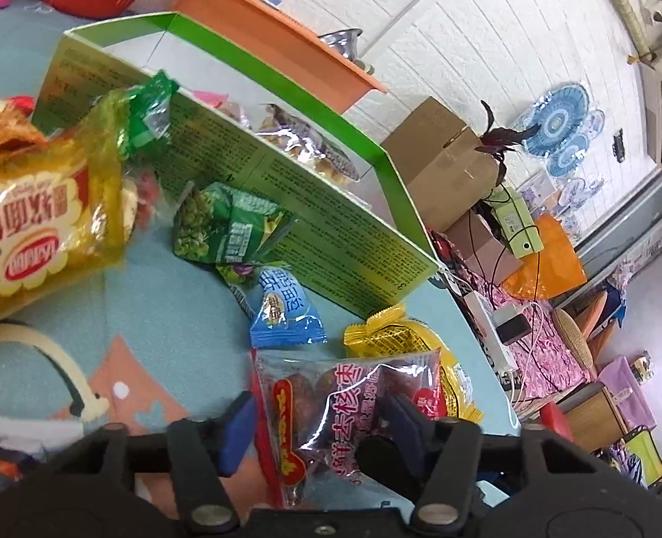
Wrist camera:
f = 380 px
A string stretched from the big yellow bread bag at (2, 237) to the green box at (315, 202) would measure 16 cm.
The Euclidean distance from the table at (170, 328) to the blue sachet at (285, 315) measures 6 cm.
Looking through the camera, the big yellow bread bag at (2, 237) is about 7 cm away.
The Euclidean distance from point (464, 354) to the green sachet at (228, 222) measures 28 cm.
